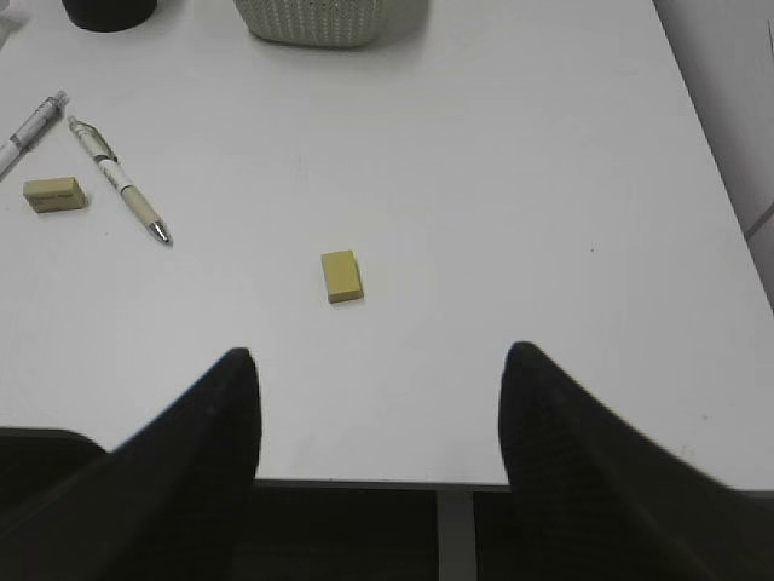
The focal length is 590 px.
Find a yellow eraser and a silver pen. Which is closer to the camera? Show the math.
Yellow eraser: pixel (340, 266), depth ≈ 38.2 cm
Silver pen: pixel (87, 133), depth ≈ 44.1 cm
Depths: 38.2 < 44.1
Closer: yellow eraser
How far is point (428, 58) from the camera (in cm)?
51.6
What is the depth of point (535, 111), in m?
0.484
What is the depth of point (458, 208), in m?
0.426
